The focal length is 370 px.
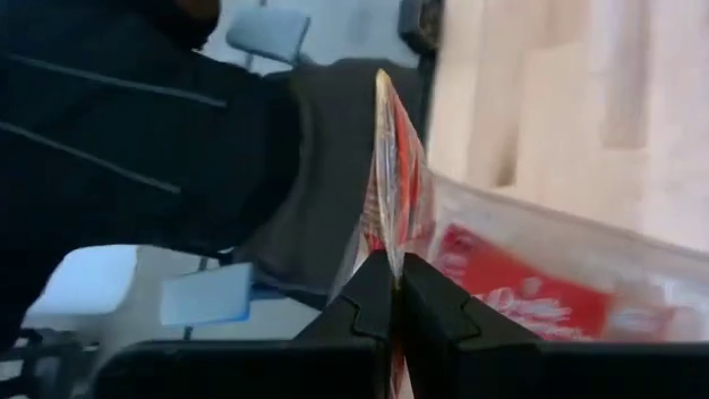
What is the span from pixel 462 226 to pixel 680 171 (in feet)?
0.54

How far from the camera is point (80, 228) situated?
49.3 cm

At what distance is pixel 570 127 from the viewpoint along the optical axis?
12.17 inches

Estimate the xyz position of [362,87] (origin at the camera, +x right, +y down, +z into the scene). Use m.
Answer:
(0.015, -0.199, 0.657)

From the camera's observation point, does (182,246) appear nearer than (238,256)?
Yes

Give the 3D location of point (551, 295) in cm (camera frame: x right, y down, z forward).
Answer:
(14.3, 7.0, 26.4)

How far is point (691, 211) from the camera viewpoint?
0.824 ft

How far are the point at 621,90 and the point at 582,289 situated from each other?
0.16 meters

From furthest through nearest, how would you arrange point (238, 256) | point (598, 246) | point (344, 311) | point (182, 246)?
point (238, 256), point (182, 246), point (598, 246), point (344, 311)

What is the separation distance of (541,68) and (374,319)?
13.70 inches

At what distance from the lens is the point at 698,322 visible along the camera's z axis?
0.779 feet

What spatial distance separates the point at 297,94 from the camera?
69.4 cm

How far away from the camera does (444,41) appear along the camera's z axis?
0.41m

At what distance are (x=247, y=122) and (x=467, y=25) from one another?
0.37 metres

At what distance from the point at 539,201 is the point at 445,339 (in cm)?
28.9

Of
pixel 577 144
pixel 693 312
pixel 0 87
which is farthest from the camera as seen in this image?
pixel 0 87

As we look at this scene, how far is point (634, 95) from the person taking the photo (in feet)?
0.94

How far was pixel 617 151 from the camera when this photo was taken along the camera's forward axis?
28.5 centimetres

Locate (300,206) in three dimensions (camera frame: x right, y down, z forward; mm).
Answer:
(-93, 13, 632)

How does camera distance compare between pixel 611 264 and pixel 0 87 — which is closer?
pixel 611 264

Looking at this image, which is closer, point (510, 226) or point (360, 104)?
point (510, 226)

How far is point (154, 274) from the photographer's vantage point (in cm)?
190.4

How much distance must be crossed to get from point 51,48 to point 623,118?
661 millimetres
